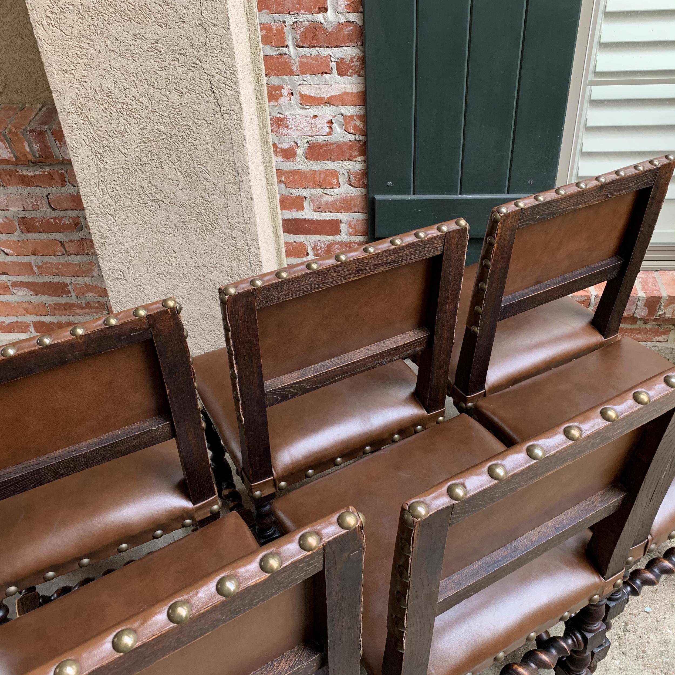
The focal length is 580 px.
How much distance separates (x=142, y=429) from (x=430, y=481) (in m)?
0.52

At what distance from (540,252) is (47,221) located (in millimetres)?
1630

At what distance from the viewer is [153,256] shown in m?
1.68

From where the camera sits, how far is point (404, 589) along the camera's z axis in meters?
0.64

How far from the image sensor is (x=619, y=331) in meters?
2.10

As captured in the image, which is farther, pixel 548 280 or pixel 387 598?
pixel 548 280

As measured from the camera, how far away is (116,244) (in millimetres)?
1646

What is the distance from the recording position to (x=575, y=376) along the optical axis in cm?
129

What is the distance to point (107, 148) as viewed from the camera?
149cm

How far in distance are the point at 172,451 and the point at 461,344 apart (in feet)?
2.33

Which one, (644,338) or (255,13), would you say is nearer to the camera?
(255,13)

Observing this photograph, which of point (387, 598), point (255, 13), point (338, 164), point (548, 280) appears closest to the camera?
point (387, 598)

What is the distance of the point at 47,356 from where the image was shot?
780 millimetres

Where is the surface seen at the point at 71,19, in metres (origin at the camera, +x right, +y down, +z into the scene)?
(-0.60, -0.72, 1.31)

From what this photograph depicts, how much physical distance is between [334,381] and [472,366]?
0.34m

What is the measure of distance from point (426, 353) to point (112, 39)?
1.02 m

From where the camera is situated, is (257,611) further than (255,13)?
No

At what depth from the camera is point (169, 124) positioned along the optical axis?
146 cm

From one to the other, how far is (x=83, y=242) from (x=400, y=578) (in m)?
1.79

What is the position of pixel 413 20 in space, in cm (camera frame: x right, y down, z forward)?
(21, -88, 161)

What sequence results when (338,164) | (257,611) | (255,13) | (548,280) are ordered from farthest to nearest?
(338,164) > (255,13) > (548,280) > (257,611)

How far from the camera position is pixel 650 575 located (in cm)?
112

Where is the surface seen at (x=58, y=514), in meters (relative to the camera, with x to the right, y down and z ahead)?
(-0.50, 0.32, 1.03)
